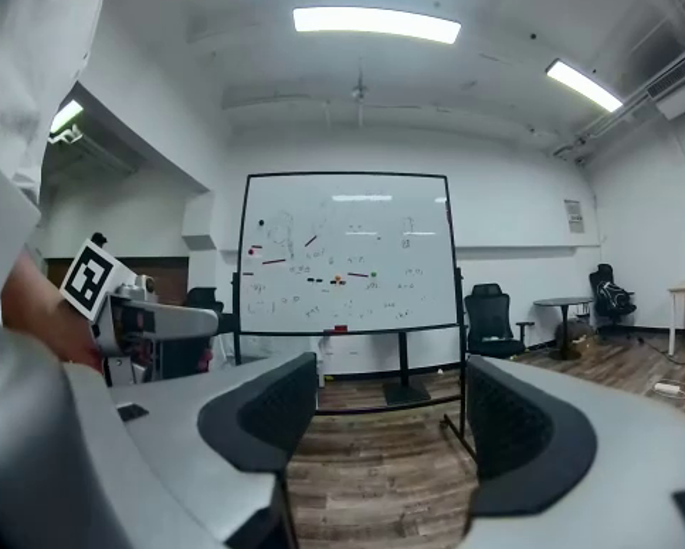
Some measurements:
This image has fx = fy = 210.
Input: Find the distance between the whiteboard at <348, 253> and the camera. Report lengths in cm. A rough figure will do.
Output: Around 118 centimetres
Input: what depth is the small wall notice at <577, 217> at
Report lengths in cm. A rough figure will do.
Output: Around 212 centimetres
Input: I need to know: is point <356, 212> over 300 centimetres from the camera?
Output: Nope
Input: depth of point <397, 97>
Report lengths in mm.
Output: Around 1971 millimetres
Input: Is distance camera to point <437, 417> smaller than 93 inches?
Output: Yep
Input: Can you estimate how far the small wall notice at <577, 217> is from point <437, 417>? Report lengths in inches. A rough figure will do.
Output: Around 148 inches
